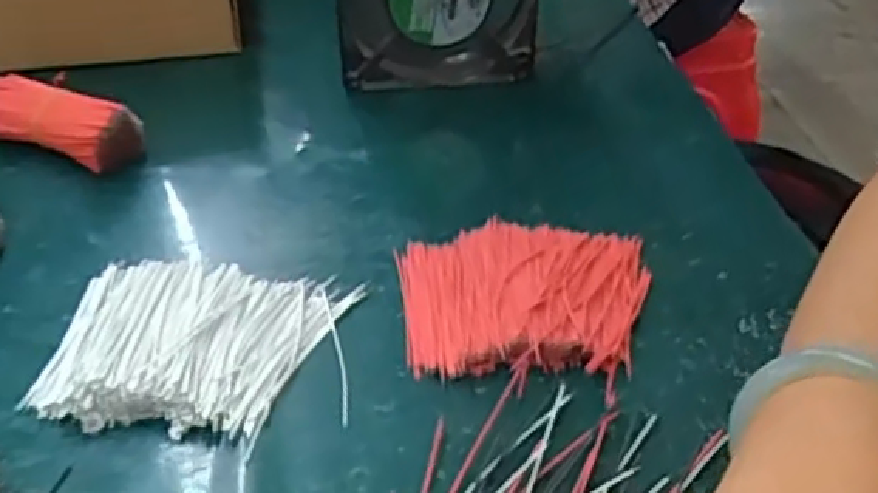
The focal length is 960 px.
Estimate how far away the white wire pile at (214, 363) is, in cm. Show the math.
Edge pixels: (21, 408), (366, 291)
Real size ≈ 15.5 cm
Size in the image = √((366 − 21)² + (408 − 291)²) = 364 px
Distance from the camera = focal length × real size ÷ size in the image = 960 × 15.5 ÷ 364 = 40.9 cm
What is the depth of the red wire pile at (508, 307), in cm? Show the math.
Edge pixels: (400, 293), (650, 288)
Real size ≈ 11.2 cm
Size in the image = √((650 − 400)² + (293 − 288)²) = 250 px
Distance from the camera = focal length × real size ÷ size in the image = 960 × 11.2 ÷ 250 = 43.0 cm
